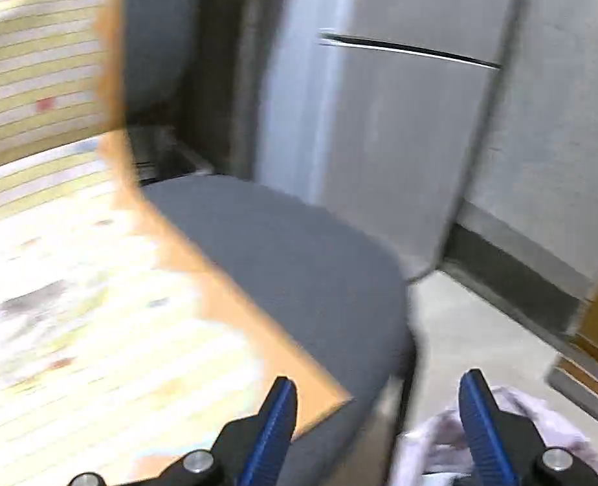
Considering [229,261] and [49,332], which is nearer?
[49,332]

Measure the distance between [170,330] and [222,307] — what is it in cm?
3.9

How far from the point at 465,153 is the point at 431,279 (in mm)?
384

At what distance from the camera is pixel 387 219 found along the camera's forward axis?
2.653 ft

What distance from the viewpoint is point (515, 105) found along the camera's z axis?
0.863m

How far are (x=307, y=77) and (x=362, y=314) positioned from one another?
0.452 m

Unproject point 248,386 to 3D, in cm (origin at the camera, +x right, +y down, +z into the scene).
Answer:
(-2.9, 7.7, 20.7)

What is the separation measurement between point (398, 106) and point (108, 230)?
1.673 ft

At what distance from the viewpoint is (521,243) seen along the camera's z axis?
95.5cm

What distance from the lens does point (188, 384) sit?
0.206 meters

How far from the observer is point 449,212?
996 mm

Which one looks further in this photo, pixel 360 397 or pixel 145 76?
pixel 145 76

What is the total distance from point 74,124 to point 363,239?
33.1 centimetres

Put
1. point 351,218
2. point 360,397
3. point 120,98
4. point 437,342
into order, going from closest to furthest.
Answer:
point 360,397
point 120,98
point 351,218
point 437,342

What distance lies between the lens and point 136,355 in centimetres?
22.2

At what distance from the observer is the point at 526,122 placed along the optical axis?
2.808 feet

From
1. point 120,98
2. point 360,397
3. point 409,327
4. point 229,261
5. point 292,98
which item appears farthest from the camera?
point 292,98

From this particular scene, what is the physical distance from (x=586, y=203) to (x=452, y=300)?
448 mm

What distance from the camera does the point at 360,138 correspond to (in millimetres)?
634

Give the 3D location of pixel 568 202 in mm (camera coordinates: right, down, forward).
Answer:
(656, -118, 823)

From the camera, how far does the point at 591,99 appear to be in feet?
2.301

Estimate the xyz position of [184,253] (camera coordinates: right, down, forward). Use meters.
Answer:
(-0.093, 0.007, 0.313)

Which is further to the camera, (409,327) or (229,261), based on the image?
(229,261)
